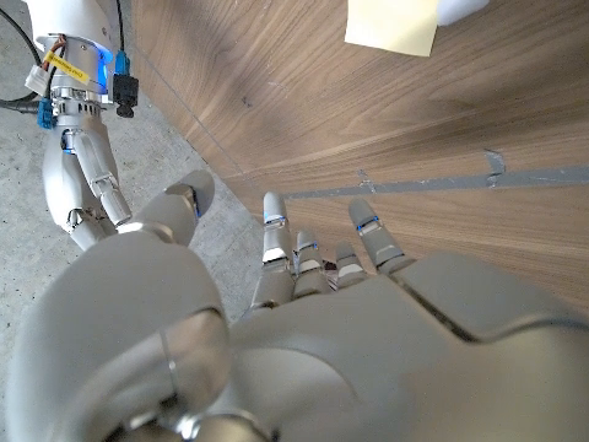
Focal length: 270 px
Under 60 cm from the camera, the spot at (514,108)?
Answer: yes
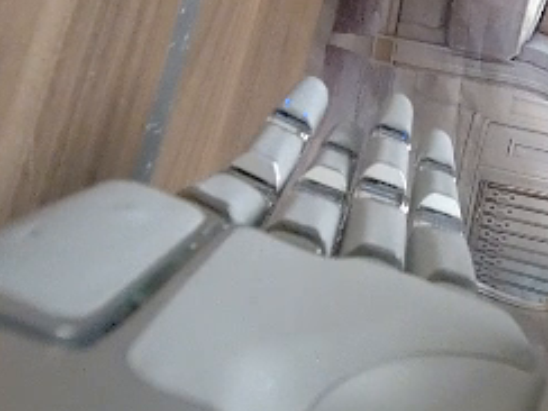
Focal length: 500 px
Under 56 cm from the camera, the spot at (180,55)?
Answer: yes
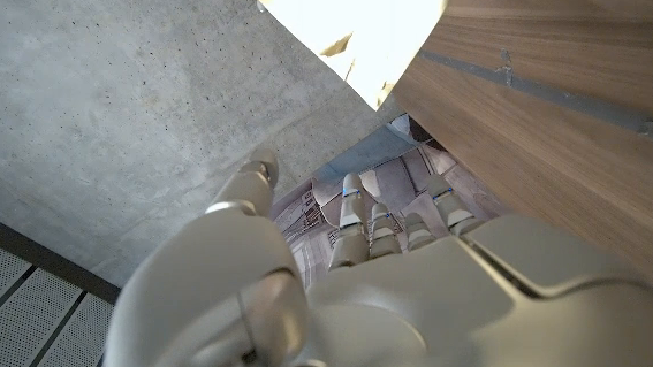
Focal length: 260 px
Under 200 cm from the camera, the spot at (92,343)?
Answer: yes
